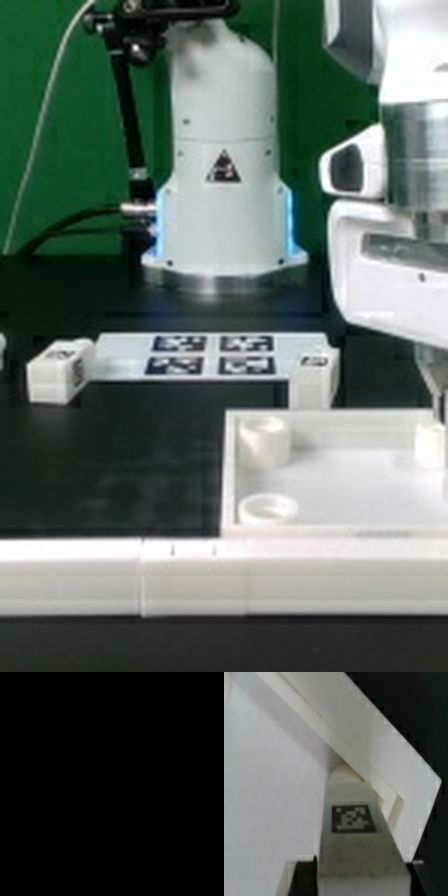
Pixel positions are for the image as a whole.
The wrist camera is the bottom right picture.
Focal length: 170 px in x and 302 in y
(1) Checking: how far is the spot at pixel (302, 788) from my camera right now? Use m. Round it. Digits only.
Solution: 0.15
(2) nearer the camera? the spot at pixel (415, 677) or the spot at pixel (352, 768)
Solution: spot at pixel (352, 768)
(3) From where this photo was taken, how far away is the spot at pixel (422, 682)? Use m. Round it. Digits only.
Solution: 0.14
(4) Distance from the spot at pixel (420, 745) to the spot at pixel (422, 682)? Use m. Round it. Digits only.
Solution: 0.03
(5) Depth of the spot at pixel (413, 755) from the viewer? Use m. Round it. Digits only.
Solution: 0.11
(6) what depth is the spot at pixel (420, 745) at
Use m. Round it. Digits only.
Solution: 0.14
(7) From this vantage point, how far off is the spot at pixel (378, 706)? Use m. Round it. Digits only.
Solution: 0.14
